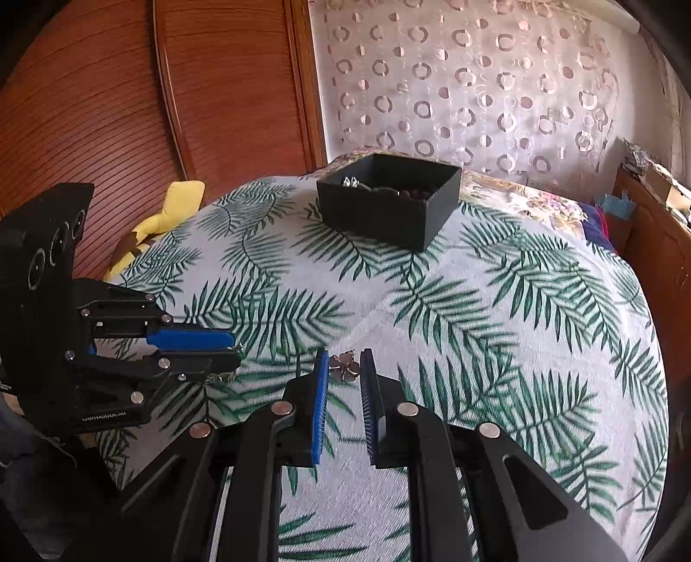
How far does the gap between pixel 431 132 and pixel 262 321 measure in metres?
2.073

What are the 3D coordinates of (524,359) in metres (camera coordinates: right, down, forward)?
(0.129, 0.048, 0.154)

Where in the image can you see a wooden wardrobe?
[129, 108]

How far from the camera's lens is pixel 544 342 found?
0.160 m

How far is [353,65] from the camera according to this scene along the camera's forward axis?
1559 millimetres

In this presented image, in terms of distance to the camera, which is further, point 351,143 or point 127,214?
point 351,143

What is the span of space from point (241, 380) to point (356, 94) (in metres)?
2.305

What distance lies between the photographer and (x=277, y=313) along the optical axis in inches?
8.42

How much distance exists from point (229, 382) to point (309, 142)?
1420mm

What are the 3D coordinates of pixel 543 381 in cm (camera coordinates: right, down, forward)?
(13.8, 6.2, 13.8)

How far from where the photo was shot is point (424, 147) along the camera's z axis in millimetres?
1811

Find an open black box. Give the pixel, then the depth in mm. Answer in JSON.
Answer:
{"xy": [388, 203], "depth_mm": 235}

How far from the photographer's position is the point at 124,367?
98mm

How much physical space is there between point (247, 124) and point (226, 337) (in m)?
1.100

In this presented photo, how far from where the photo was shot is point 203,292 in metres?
0.244

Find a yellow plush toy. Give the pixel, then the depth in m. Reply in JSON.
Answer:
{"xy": [172, 208], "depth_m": 0.549}

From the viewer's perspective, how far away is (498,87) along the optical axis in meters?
1.193

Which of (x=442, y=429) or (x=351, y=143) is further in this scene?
(x=351, y=143)

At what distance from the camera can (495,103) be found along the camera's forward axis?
4.225 ft

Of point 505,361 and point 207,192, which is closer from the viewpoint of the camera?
point 505,361
